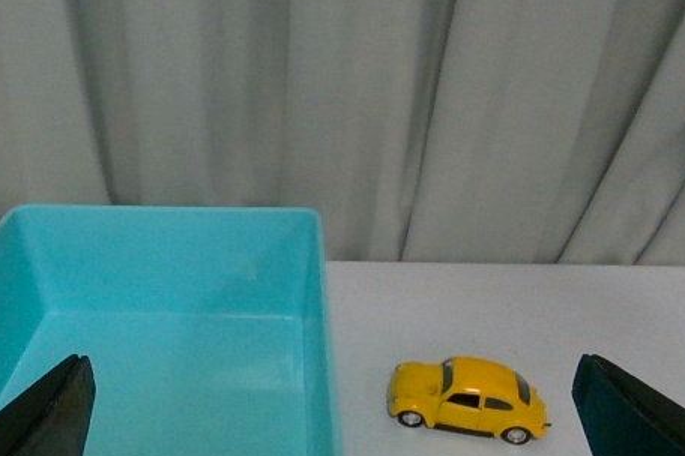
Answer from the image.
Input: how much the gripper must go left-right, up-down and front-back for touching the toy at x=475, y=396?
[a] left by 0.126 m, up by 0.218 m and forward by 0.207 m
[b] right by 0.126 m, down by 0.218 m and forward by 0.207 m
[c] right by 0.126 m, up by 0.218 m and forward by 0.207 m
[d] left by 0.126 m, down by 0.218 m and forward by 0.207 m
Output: [b]
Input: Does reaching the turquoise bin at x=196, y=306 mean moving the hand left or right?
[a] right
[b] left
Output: [b]
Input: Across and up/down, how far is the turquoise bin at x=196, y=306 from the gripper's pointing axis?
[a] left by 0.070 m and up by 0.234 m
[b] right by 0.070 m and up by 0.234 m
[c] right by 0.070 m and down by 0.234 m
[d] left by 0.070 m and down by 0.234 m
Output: [d]
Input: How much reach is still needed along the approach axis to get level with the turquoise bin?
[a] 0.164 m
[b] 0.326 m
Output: [b]
